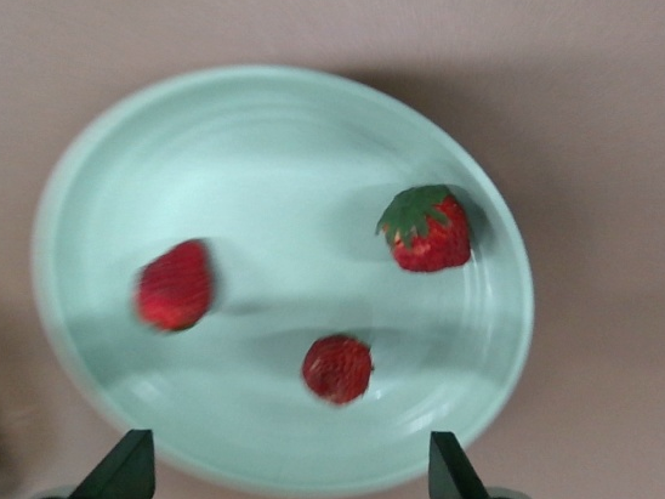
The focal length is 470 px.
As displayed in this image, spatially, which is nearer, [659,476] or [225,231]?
[225,231]

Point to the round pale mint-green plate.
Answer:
(283, 149)

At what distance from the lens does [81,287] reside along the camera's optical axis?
197 mm

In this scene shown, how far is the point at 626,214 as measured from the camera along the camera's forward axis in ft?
0.595

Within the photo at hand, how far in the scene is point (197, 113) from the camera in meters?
0.166

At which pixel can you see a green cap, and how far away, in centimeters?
(426, 228), 16.0 centimeters

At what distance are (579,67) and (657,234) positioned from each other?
0.241 ft

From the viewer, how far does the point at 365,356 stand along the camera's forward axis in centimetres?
20.6

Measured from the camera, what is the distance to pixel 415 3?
0.158m

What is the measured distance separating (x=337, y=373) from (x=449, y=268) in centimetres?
6.4

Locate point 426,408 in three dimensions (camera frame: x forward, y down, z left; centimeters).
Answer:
(21.2, 7.2, -4.3)

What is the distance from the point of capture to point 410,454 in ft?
0.706

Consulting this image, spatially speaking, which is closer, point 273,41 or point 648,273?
point 273,41

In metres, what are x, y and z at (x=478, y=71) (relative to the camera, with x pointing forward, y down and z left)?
(0.165, -0.062, -0.051)

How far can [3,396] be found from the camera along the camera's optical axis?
0.831 ft

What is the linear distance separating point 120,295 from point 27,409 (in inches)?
4.56

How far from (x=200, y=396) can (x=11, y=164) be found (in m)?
0.133

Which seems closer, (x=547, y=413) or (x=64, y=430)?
(x=547, y=413)

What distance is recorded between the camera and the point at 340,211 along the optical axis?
0.186 m
